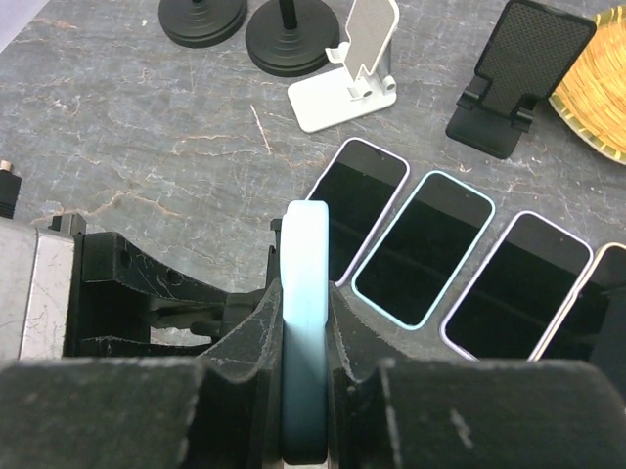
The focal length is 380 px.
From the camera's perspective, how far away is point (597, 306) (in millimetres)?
328

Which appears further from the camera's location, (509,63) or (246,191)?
(246,191)

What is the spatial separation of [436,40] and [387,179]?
192 mm

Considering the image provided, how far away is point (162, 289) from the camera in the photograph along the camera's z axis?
173 millimetres

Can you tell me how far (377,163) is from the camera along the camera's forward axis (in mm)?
387

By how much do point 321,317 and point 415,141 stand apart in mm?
337

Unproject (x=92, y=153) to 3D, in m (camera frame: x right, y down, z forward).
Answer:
(-0.251, -0.094, 0.435)

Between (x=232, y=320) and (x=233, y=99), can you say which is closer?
(x=232, y=320)

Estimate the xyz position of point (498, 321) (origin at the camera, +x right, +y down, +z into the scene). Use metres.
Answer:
(0.163, 0.076, 0.332)

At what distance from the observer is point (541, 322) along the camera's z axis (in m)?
0.328

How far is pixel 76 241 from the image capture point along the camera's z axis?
14.5 centimetres

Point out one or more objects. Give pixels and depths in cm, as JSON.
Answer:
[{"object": "clamp", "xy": [147, 302], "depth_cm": 17.5}, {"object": "white stand", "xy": [357, 67], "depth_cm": 37.5}, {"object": "black folding stand", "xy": [518, 73], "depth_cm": 32.4}]

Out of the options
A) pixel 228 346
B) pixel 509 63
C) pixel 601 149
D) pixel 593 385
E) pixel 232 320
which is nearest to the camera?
pixel 593 385

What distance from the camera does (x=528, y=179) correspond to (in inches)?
14.91

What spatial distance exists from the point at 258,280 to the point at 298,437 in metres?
0.280

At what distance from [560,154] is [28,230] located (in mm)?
441

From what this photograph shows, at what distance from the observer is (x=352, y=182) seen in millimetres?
383

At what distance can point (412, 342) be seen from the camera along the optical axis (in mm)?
343
